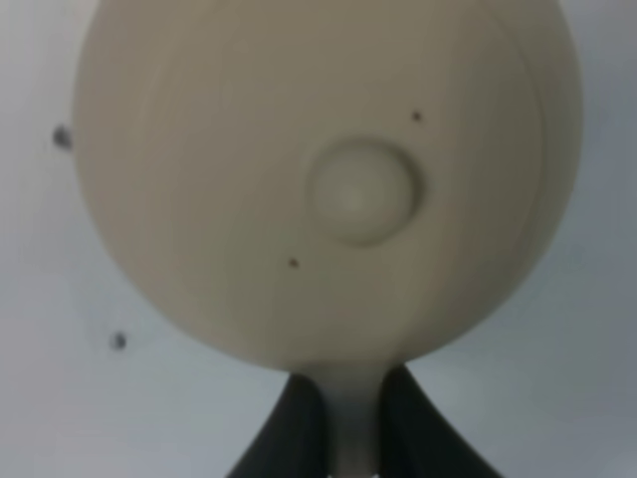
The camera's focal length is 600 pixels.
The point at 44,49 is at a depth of 158 mm.
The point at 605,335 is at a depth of 228 mm.
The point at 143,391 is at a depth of 206 mm.
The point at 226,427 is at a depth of 217 mm.
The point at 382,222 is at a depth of 154 mm.
